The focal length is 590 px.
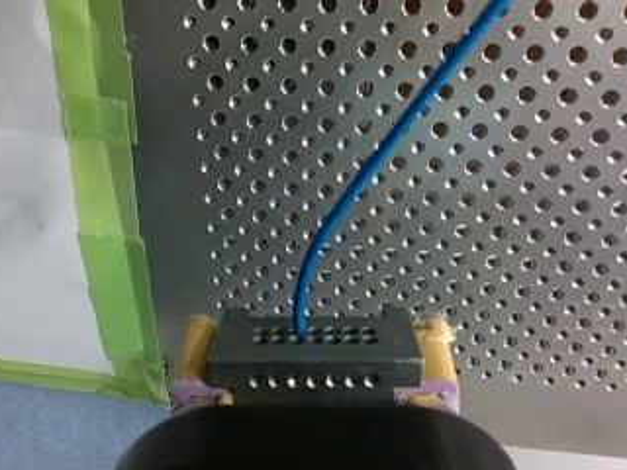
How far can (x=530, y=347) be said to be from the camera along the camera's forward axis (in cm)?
37.7

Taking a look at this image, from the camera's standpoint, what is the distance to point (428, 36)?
286 millimetres

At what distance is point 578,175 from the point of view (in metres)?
0.314

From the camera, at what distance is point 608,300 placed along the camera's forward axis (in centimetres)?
35.2

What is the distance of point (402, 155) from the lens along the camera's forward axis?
12.67 inches

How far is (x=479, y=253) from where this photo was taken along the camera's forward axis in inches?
13.67

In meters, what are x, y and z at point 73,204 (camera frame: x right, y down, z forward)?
(-0.149, -0.019, 0.367)

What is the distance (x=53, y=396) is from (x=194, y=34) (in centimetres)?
33.5

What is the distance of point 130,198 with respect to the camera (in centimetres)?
35.9

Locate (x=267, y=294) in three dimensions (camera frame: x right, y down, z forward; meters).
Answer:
(-0.030, 0.040, 0.388)

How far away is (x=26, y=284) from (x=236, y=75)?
8.57 inches

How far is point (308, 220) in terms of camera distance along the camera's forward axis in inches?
13.83

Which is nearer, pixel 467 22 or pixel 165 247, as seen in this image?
pixel 467 22

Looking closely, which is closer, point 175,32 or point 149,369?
point 175,32

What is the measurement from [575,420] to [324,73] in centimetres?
29.0

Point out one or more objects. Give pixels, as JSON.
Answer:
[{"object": "black connector", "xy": [314, 369]}]

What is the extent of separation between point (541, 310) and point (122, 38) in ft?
0.937
